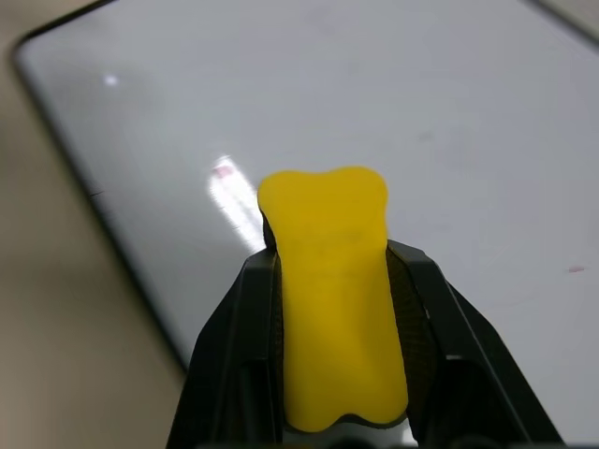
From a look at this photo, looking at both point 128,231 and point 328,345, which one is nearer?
point 328,345

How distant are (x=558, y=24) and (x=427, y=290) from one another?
175 millimetres

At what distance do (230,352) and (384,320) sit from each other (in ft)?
0.126

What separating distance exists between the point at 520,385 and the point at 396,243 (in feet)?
0.147

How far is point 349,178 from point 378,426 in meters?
0.062

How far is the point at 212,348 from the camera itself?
0.064 m

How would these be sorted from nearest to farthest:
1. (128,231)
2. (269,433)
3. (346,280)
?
(269,433)
(346,280)
(128,231)

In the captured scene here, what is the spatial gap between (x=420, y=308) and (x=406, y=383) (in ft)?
0.068

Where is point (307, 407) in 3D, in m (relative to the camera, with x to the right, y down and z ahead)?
(0.003, 0.039, 0.077)

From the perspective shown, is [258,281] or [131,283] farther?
[131,283]

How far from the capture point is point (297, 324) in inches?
3.29

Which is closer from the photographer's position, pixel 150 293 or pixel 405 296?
pixel 405 296

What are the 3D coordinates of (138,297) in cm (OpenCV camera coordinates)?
(-4.8, 2.3, 11.4)

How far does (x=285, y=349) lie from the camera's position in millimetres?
82

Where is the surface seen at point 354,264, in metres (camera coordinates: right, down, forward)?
(0.015, 0.010, 0.091)

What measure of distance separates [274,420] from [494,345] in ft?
0.133

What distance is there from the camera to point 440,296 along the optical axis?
70mm

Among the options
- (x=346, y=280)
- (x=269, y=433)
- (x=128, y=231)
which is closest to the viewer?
(x=269, y=433)

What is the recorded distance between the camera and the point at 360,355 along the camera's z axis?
80 millimetres

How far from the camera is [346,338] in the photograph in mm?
82

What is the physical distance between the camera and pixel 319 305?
0.086 m

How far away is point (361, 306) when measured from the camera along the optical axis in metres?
0.085

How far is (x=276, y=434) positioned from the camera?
2.58 inches
